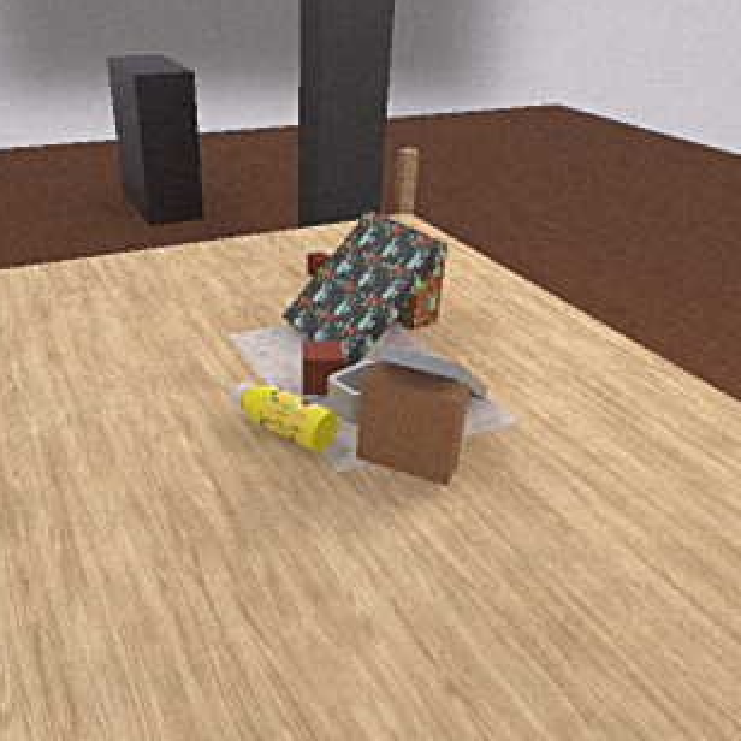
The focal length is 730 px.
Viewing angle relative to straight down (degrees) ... 60
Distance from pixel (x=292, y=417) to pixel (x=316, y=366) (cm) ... 11
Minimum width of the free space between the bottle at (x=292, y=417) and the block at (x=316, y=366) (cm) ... 5
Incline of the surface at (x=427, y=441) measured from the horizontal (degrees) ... 90
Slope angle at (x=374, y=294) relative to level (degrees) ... 41
